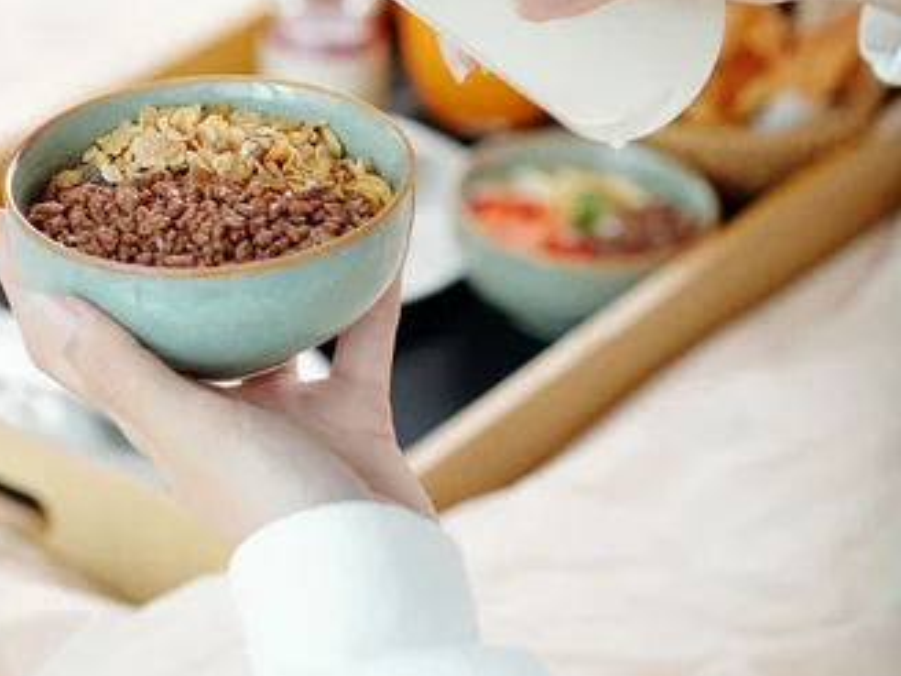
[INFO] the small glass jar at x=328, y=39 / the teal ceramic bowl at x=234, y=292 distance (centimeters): 65.6
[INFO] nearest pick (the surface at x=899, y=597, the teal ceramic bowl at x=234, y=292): teal ceramic bowl at x=234, y=292
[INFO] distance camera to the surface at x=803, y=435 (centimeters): 118.7
